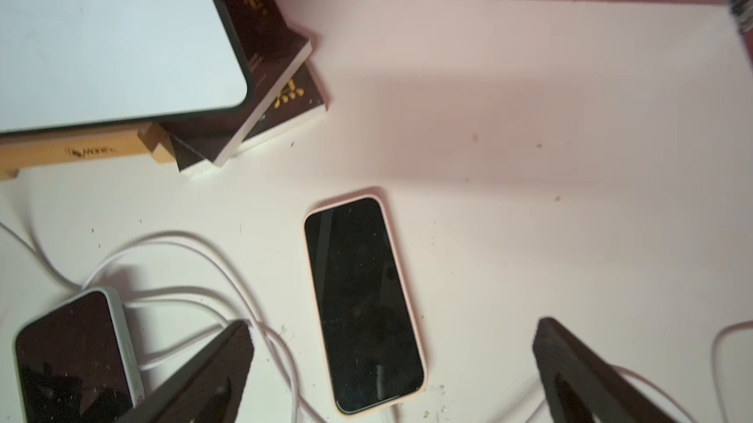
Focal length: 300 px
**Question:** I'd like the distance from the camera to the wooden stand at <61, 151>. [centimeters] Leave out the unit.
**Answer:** 24.1

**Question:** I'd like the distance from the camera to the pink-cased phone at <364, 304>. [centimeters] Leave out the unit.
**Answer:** 25.1

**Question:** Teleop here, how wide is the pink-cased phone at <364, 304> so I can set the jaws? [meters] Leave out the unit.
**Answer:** 0.075

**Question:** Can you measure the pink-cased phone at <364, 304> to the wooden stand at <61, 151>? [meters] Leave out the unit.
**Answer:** 0.273

